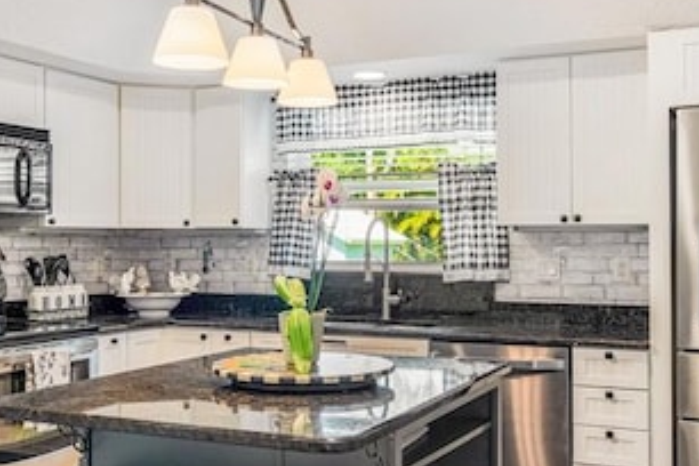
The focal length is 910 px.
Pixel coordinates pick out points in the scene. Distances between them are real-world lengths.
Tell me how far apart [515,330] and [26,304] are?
255cm

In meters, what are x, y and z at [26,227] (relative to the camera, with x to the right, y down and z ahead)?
(-1.71, -0.03, 4.74)

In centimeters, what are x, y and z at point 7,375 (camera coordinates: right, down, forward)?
(-147, 61, 386)

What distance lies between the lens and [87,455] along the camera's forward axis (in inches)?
103

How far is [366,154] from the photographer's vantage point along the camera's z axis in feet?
17.3

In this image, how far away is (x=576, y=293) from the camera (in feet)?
15.4

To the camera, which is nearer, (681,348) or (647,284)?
(681,348)

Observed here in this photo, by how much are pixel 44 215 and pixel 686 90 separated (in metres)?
3.14

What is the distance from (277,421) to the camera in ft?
6.98

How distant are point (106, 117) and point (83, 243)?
776mm

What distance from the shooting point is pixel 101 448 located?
2624 mm

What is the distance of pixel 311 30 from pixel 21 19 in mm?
1455

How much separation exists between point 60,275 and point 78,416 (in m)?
3.01

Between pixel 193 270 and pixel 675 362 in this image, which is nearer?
pixel 675 362

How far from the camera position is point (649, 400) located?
395cm

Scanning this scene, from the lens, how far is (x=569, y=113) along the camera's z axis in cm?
445

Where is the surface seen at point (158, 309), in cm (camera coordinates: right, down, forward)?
(-110, 44, 521)

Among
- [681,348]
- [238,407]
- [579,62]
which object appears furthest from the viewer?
[579,62]

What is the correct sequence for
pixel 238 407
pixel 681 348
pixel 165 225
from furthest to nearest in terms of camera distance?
pixel 165 225, pixel 681 348, pixel 238 407

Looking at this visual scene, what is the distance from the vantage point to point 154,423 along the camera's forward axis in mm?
2109

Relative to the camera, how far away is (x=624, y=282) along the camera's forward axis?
4.59 metres

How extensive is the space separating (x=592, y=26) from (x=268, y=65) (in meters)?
2.15
